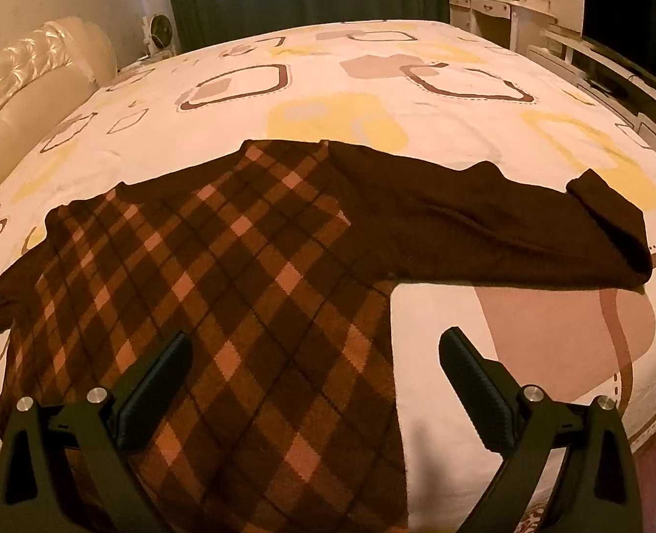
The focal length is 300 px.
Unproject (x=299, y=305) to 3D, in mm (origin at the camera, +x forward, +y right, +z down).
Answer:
(188, -18, 24)

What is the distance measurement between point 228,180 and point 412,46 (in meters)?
0.725

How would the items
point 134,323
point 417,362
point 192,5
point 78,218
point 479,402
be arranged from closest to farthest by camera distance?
point 479,402, point 417,362, point 134,323, point 78,218, point 192,5

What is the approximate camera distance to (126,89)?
0.824 meters

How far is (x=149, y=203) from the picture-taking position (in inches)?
10.99

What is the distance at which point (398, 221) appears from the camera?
22.3 cm

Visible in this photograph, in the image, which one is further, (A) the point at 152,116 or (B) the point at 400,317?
(A) the point at 152,116

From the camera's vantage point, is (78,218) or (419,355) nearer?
(419,355)

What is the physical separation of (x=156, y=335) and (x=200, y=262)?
0.221 ft

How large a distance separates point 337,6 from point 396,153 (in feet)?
9.241

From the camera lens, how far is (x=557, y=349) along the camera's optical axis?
0.486 ft

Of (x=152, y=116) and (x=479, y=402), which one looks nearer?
(x=479, y=402)

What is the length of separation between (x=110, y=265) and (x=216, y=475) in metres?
0.209

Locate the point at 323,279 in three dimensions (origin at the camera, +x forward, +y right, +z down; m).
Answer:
(0.199, -0.003, 0.008)

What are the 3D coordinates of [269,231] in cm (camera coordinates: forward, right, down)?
(23.2, -4.6, -2.7)

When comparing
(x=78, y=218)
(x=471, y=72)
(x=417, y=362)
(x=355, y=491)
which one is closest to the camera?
(x=355, y=491)

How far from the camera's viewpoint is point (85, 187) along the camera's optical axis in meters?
0.351

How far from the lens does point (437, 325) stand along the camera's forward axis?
173mm

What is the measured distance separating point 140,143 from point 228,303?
0.408 metres

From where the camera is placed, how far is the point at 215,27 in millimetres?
2030

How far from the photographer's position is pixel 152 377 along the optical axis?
7.7 cm

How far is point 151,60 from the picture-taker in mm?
1382

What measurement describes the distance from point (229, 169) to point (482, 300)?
0.875ft
